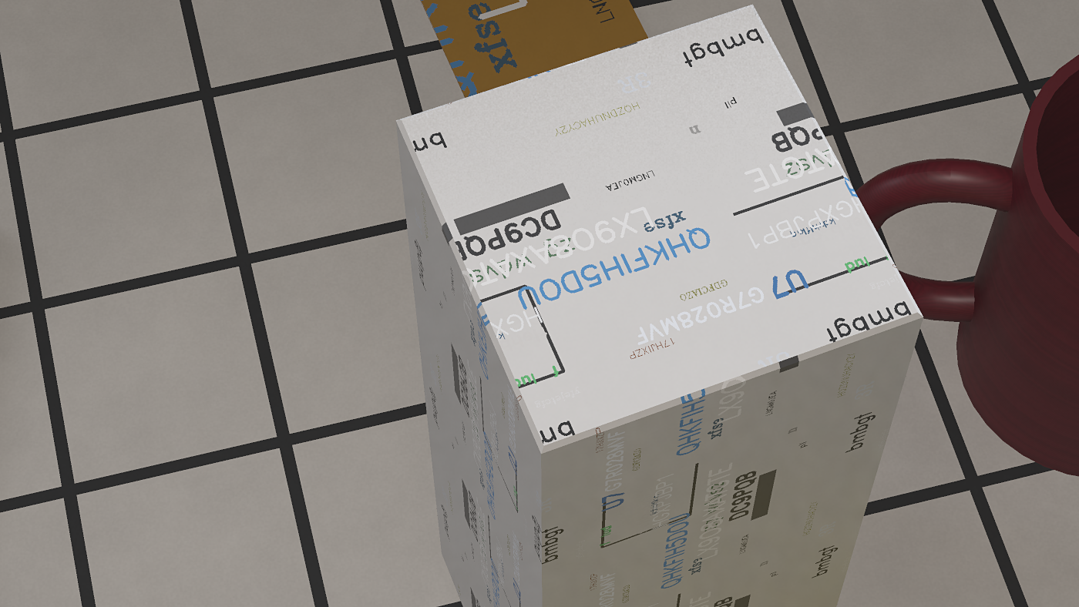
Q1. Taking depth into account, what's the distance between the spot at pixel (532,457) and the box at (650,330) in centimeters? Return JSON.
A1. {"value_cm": 2.8}

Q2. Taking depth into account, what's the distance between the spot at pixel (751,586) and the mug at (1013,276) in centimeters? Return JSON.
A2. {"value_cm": 11.6}

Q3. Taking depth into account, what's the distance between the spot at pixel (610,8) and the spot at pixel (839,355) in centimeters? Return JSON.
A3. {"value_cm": 27.9}

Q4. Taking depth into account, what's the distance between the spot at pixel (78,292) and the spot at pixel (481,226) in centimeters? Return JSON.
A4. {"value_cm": 23.9}

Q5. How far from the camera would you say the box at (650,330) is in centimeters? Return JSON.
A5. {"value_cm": 36.2}

